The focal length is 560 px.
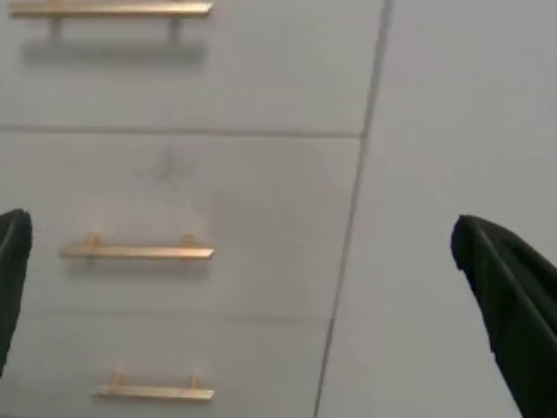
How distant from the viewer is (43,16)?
0.39 meters

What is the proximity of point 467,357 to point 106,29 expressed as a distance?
49.3cm

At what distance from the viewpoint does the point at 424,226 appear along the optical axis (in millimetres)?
517

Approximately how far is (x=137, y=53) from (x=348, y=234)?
0.24 metres

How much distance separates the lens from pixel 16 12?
386mm

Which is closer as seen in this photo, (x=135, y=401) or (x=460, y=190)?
(x=460, y=190)

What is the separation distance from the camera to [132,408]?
71.2 cm

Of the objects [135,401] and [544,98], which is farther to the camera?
[135,401]

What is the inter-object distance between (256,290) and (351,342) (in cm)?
12.7

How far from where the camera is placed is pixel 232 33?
413 mm

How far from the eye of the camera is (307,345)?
62.1 cm

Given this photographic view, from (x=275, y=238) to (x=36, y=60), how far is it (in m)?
0.26

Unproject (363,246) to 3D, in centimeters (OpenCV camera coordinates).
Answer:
(7.7, 3.6, 53.4)

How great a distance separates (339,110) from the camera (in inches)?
17.69

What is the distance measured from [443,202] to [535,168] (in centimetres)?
7.3

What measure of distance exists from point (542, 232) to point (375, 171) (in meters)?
0.16

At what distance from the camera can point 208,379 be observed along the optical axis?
0.66 meters

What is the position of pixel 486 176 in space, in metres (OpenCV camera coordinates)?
(0.168, -0.026, 0.486)

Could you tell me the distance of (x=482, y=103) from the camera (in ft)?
1.47

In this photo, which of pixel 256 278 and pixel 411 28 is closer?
pixel 411 28

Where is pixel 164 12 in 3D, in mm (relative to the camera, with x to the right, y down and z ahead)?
(-79, -135, 387)
